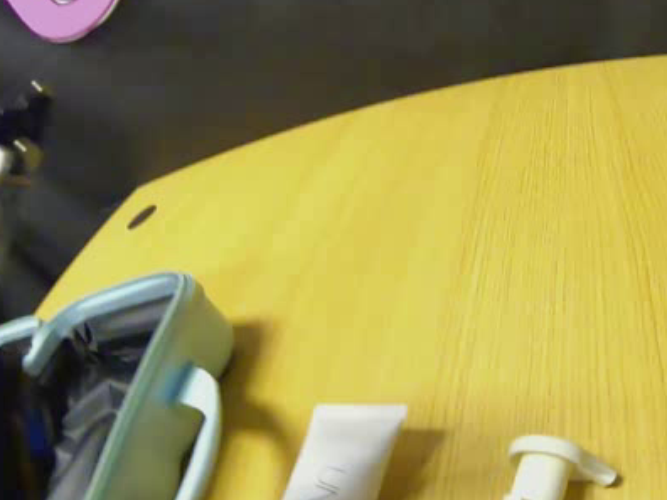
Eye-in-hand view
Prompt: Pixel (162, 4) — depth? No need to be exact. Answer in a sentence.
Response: Along the camera's viewing axis, pixel (162, 4) is 71 centimeters out.

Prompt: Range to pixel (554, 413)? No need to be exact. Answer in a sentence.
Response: From the viewpoint of this photo, pixel (554, 413) is 25 centimeters away.

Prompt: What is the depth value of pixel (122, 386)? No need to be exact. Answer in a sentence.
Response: Pixel (122, 386) is at a depth of 46 centimeters.

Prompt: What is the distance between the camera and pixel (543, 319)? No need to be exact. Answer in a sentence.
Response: The z-distance from the camera to pixel (543, 319) is 30 centimeters.

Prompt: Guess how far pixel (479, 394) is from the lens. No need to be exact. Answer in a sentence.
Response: The distance between the lens and pixel (479, 394) is 28 centimeters.

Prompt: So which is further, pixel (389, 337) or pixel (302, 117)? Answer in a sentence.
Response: Ranking pixel (389, 337) and pixel (302, 117) by depth, the farther comes out as pixel (302, 117).

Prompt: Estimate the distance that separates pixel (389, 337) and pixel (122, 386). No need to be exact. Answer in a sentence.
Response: Pixel (389, 337) and pixel (122, 386) sit about 27 centimeters from each other.

